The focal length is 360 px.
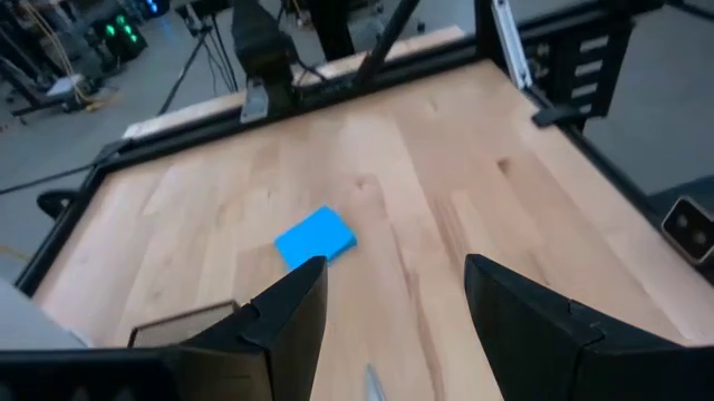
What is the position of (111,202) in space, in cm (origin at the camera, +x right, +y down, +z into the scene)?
(-42.0, -0.3, 60.3)

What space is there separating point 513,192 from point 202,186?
45.0 centimetres

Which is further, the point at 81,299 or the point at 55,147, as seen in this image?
the point at 55,147

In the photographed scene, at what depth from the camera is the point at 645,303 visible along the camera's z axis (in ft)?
0.941

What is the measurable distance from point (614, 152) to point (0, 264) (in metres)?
3.259

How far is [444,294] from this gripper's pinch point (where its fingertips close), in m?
0.246

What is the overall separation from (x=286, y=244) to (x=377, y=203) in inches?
4.71

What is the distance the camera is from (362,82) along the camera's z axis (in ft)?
2.046

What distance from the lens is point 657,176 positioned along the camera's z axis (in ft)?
4.617

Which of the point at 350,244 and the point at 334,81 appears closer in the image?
the point at 350,244

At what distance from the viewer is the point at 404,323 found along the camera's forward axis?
1.070 feet

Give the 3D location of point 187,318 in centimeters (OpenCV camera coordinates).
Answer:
(-16.1, 10.6, 33.5)

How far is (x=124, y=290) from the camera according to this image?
1.468 feet

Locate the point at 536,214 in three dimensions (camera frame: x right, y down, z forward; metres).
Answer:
(0.183, 0.011, 0.374)

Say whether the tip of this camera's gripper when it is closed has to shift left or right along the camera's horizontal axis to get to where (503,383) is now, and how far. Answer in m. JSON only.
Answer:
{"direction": "right", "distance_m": 0.023}

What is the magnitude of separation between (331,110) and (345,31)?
573 mm

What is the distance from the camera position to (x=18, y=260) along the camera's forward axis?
2.054 m

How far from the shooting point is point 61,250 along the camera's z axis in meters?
0.543

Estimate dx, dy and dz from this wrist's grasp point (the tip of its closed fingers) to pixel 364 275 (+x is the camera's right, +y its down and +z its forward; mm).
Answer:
(-6, 55, 264)

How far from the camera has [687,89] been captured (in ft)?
5.606

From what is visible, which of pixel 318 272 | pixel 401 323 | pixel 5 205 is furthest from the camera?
pixel 5 205

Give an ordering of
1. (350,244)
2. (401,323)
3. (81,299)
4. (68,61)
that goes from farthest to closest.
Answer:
(68,61)
(81,299)
(350,244)
(401,323)

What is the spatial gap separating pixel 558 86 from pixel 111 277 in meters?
0.781

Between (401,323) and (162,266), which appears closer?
(401,323)

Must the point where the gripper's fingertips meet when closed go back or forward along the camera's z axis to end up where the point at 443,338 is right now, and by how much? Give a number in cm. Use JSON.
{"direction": "forward", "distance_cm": 19.9}

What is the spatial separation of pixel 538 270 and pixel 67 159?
11.798 feet

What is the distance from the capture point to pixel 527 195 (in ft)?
1.289
